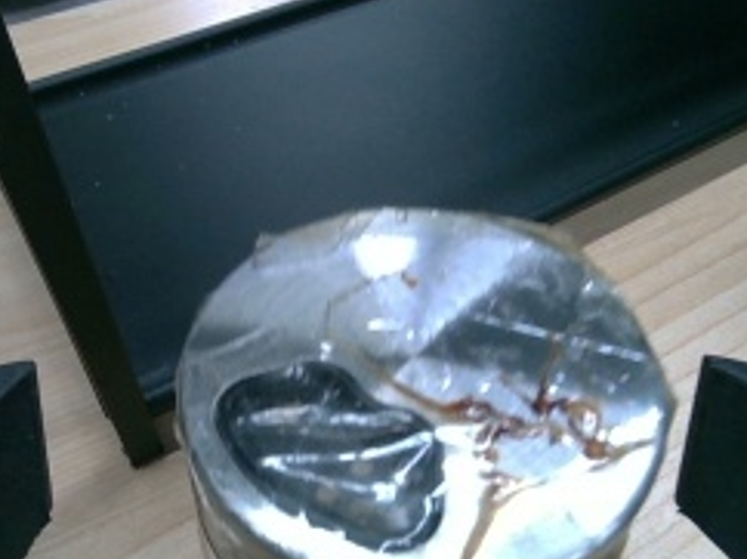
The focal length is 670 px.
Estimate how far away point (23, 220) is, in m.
0.125
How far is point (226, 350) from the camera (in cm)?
8.0
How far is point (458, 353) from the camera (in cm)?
7.8
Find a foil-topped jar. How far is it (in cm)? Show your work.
Pixel: (424, 399)
Opposite edges: (192, 460), (659, 460)
Size in the image = 659 − 192 = 467 px
Real size ≈ 4.8 cm
Distance from the camera = focal length × real size / size in the image = 670 × 4.8 / 467 = 6.9 cm
